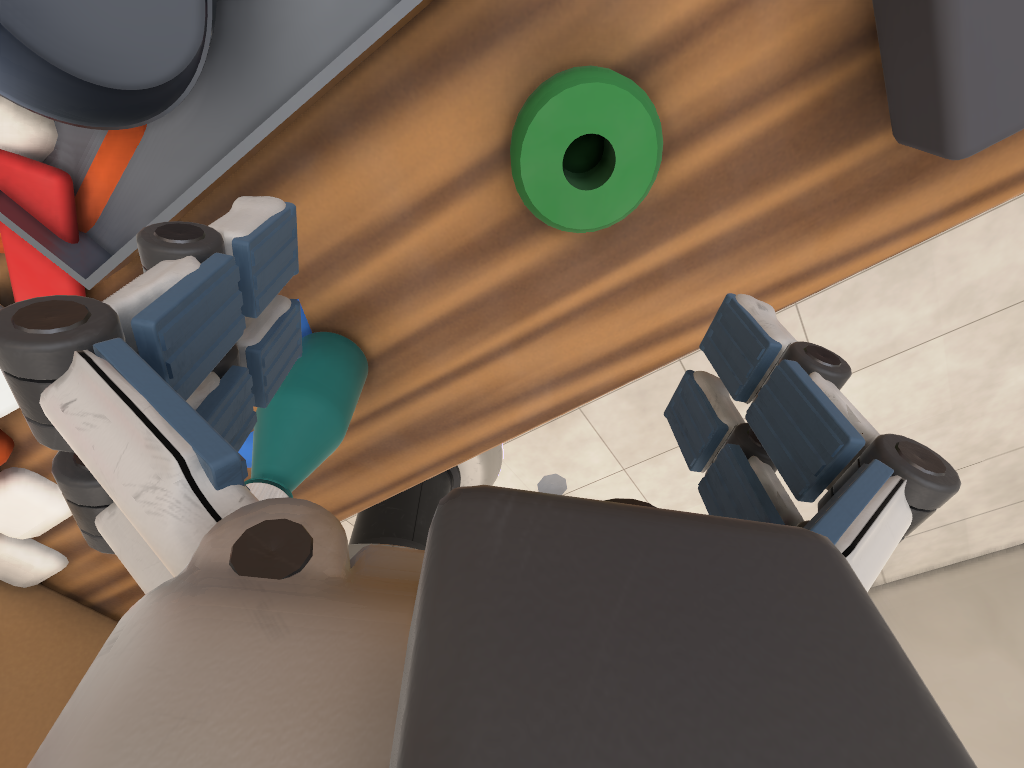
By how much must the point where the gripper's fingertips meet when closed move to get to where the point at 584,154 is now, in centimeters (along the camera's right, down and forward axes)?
(4.4, -11.6, 14.0)

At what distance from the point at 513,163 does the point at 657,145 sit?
2.97 inches

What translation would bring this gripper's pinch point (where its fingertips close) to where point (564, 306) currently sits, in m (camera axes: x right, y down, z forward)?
(0.039, -0.037, 0.202)

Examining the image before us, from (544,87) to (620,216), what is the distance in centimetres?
7.7

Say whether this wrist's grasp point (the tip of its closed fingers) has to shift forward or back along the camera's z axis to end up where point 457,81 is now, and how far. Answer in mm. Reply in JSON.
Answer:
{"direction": "forward", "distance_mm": 119}

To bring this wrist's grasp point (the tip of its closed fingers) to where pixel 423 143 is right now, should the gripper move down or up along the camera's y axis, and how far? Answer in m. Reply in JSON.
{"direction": "up", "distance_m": 0.121}

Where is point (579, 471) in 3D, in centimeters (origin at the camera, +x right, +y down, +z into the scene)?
(21.3, 27.6, 155.5)

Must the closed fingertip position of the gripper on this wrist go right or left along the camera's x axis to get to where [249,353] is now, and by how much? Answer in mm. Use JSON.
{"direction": "left", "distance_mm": 63}

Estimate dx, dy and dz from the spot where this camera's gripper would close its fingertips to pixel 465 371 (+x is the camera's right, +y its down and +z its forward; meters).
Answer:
(-0.035, 0.009, 0.235)

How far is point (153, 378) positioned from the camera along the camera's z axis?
68 millimetres

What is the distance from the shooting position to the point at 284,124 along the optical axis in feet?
0.86

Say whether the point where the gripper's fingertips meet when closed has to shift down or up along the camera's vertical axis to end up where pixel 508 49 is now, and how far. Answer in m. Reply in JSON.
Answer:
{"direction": "up", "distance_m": 0.158}

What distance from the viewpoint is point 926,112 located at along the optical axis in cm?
22.7

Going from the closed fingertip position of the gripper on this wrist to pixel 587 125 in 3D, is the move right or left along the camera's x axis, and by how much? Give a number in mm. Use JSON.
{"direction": "right", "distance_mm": 39}

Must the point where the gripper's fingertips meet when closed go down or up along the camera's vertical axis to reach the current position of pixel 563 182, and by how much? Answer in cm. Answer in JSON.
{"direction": "up", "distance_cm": 9.0}

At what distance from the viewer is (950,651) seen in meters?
1.74

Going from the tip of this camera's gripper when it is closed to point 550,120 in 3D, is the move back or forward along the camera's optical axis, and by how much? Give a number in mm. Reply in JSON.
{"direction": "forward", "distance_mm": 98}

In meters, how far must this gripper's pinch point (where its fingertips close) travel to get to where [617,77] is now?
0.17

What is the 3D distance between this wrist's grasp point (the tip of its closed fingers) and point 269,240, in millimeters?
67

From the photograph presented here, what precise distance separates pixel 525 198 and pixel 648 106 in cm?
7.6
